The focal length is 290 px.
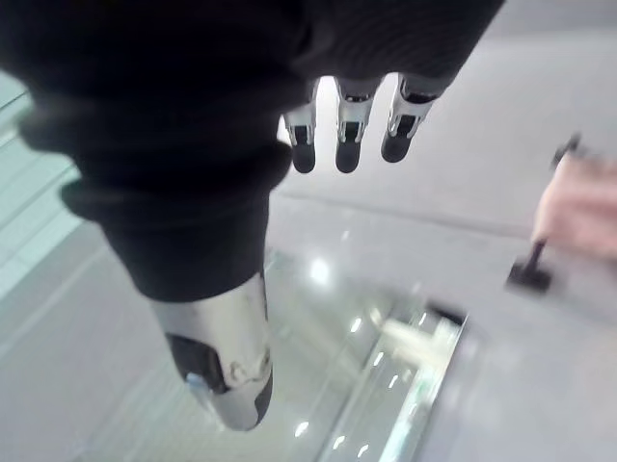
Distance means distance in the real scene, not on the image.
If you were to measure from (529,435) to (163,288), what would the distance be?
47.7 cm

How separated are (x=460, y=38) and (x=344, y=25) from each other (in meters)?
0.028

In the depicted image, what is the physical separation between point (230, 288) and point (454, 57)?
77mm

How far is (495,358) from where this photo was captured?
0.405 m

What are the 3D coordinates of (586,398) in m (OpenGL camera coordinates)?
(0.339, -0.187, -0.334)

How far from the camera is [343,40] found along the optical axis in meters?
0.053

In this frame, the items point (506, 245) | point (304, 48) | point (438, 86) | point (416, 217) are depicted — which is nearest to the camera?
point (304, 48)

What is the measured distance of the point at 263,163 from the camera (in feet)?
0.225

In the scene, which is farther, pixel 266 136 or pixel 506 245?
pixel 506 245

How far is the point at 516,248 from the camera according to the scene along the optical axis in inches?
17.62

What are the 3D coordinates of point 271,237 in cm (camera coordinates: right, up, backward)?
(-7.8, 1.2, -77.2)

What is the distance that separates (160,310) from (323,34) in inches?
2.87

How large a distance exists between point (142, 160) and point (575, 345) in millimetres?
505

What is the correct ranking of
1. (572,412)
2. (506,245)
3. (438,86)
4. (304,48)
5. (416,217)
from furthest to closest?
(416,217)
(506,245)
(572,412)
(438,86)
(304,48)

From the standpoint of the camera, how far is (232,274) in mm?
72

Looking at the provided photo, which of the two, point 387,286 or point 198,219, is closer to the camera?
point 198,219

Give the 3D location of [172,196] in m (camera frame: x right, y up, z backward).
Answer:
(-0.030, 0.010, -0.067)

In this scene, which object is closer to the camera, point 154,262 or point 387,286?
point 154,262

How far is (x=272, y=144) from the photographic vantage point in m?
0.068

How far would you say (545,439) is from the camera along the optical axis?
0.339 metres

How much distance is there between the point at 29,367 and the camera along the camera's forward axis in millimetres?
904

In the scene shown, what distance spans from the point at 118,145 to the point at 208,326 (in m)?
0.052

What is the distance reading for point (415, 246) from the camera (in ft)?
1.804
